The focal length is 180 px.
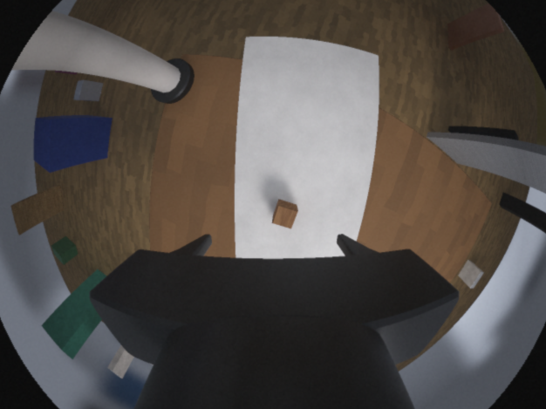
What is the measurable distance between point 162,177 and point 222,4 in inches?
58.46

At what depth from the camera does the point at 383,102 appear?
3.099 ft

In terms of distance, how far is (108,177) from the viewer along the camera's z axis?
1.214m

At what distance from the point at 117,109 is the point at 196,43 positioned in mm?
863

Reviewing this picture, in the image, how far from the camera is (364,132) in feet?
0.907

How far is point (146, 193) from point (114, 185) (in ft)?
1.400

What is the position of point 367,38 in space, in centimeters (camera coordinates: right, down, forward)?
(65.8, -115.9, 78.7)

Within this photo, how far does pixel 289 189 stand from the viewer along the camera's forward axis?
0.318m

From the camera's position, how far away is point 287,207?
29.3 cm

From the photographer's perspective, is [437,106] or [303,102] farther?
[437,106]

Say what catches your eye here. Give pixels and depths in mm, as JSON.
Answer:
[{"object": "block", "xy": [284, 214], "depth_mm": 296}]

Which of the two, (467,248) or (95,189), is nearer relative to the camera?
(467,248)

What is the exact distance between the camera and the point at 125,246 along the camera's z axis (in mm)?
1449

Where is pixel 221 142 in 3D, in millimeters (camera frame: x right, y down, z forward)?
(-90, -107, 297)

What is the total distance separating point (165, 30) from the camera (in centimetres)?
79.8

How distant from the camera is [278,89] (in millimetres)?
263

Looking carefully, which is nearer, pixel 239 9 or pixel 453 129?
pixel 239 9

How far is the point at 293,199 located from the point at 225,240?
0.522 ft
